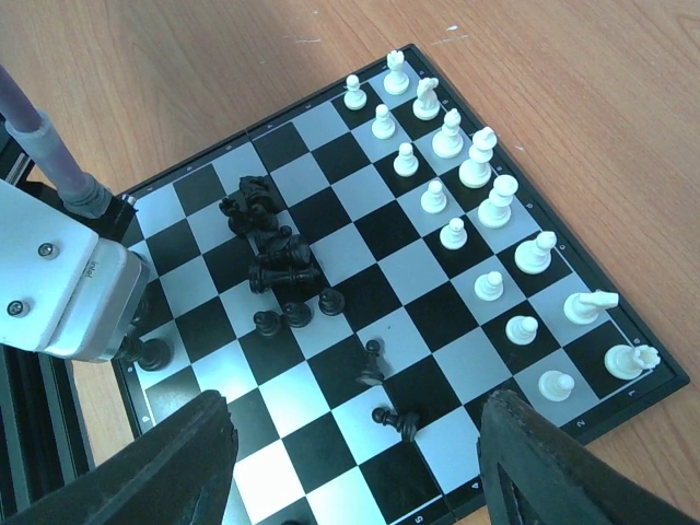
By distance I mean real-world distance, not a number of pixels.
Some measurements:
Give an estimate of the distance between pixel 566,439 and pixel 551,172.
25.6cm
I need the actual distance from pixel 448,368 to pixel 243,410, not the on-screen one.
11.8cm
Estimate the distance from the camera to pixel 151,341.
25.2cm
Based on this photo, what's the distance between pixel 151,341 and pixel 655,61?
39.1cm
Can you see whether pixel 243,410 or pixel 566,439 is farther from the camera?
pixel 243,410
